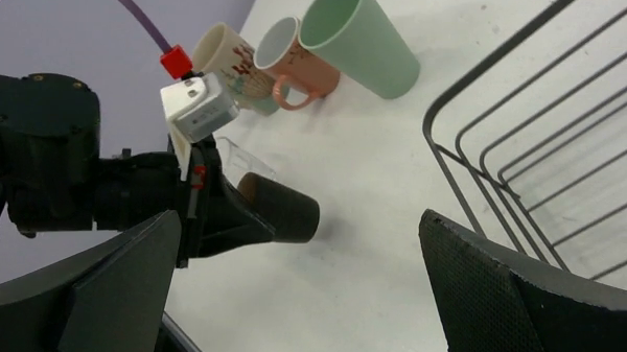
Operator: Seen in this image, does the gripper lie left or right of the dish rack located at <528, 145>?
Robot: Left.
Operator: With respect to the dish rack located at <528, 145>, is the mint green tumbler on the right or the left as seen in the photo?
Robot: Left.
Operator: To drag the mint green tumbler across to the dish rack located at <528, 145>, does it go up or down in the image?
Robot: Down.
